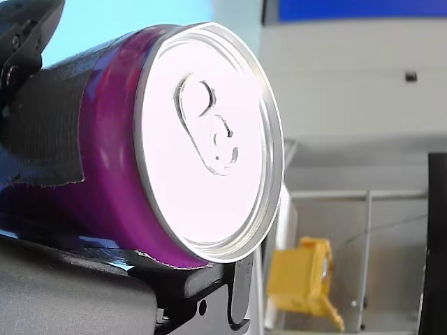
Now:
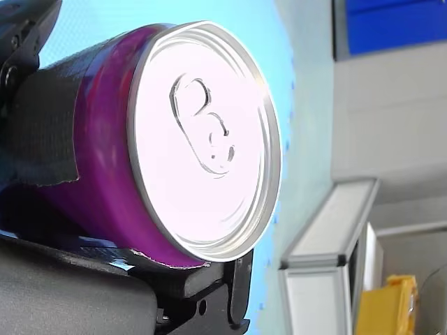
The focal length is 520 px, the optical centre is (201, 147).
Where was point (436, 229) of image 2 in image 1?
[353, 197]
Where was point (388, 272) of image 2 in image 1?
[302, 233]
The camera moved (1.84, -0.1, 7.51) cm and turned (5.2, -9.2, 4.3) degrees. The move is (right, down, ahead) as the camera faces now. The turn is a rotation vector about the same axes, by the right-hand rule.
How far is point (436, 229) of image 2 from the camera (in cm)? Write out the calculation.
Match in image 1: (353, 197)
Lens distortion: too large to triangulate
Estimated depth ≈ 168.2 cm
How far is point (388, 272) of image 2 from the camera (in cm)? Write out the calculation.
Match in image 1: (302, 233)
Lens distortion: too large to triangulate
Estimated depth ≈ 176.9 cm
